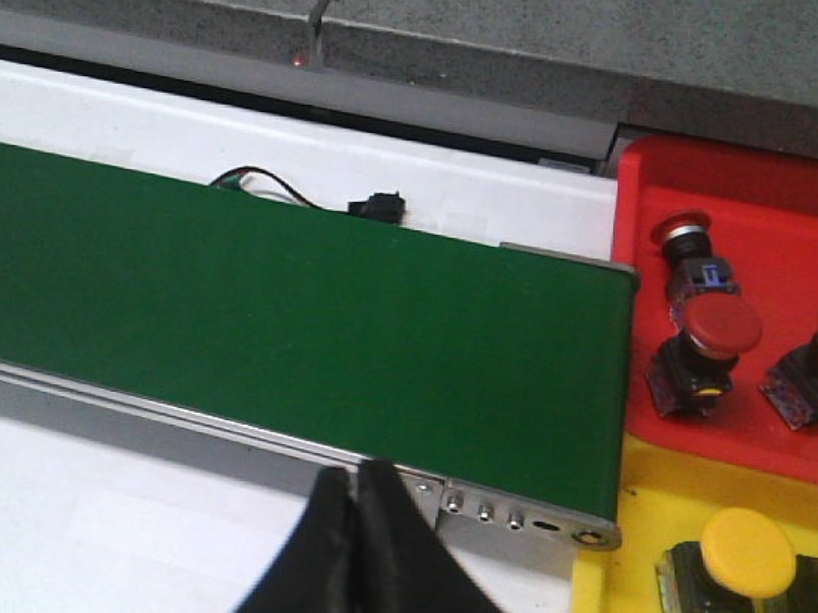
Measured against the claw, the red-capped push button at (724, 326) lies right.
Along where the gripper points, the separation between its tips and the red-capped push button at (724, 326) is 258 millimeters.
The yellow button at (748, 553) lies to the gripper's right.
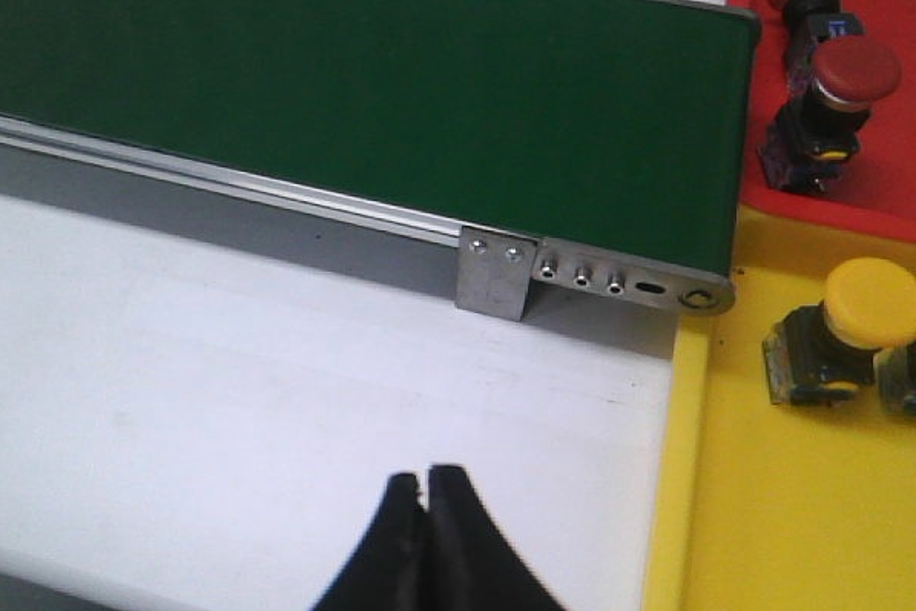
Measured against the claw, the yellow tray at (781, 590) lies right.
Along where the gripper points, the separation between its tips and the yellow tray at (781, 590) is 157 millimeters.
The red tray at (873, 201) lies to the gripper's right.
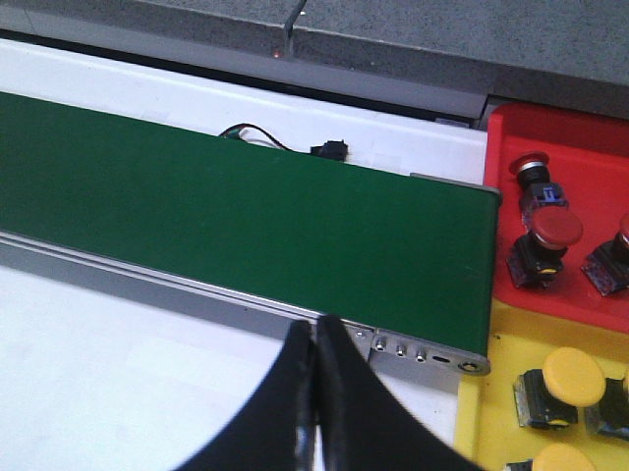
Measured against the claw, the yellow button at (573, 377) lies right.
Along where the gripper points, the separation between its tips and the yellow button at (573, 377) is 161 millimeters.
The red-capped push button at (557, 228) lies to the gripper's right.
